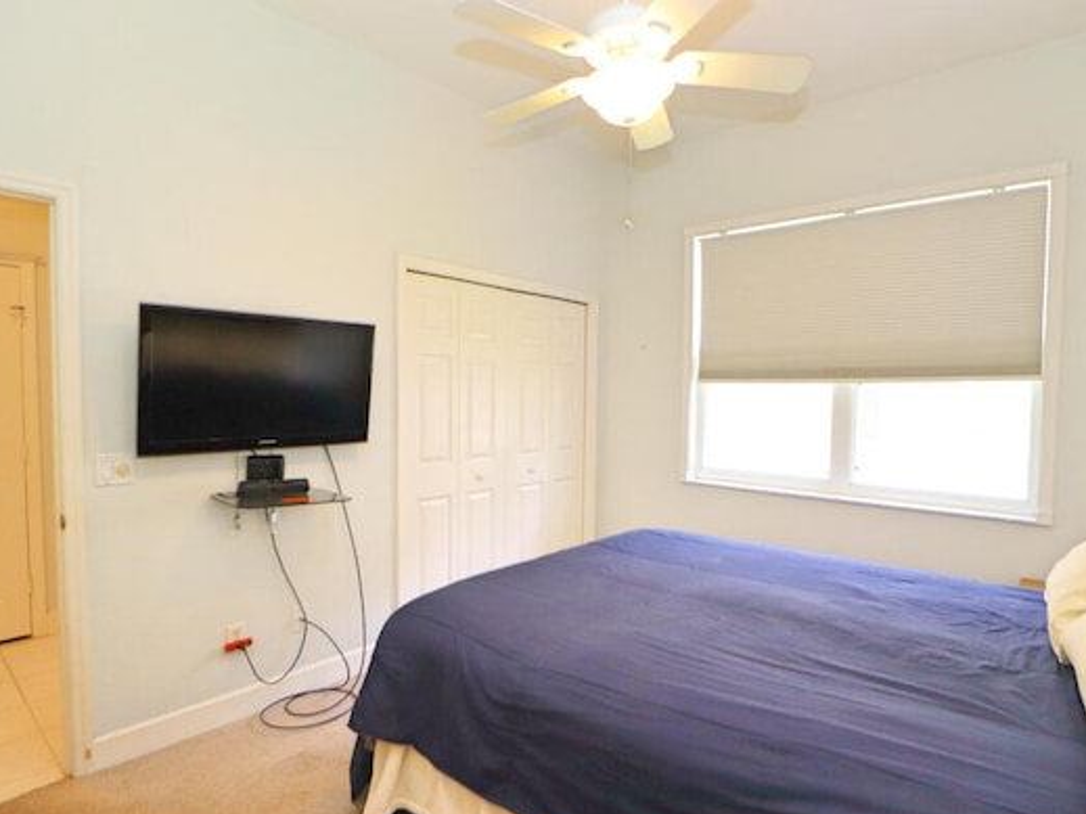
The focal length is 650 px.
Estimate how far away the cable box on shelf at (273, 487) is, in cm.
267.5
